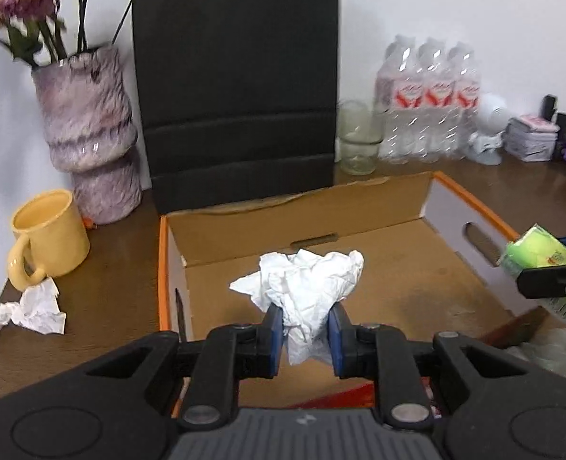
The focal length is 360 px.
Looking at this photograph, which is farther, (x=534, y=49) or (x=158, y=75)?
(x=534, y=49)

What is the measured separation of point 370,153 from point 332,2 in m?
0.261

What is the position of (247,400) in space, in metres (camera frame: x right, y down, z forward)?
(-0.030, 0.137, 0.264)

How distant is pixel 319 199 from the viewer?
0.396m

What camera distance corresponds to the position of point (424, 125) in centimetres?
56.2

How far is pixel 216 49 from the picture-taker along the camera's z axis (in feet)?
1.262

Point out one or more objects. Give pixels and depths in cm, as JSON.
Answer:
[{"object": "black paper bag", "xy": [237, 93], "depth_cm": 42.0}, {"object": "open cardboard box", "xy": [347, 213], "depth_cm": 41.7}, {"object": "yellow mug", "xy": [48, 237], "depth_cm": 35.9}, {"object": "crumpled white tissue", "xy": [309, 284], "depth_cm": 14.4}]

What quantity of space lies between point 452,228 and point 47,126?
0.533 metres

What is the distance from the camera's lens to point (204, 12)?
358 mm

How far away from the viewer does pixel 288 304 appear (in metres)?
0.140

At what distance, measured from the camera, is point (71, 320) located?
1.092ft

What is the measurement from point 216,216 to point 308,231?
0.110 meters

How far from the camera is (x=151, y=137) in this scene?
0.421 metres

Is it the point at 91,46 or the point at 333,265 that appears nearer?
the point at 333,265

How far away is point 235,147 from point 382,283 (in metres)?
0.254

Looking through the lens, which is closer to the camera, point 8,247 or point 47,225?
point 47,225

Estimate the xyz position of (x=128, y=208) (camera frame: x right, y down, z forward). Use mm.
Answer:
(-228, -30, 490)

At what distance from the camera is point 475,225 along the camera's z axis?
362mm
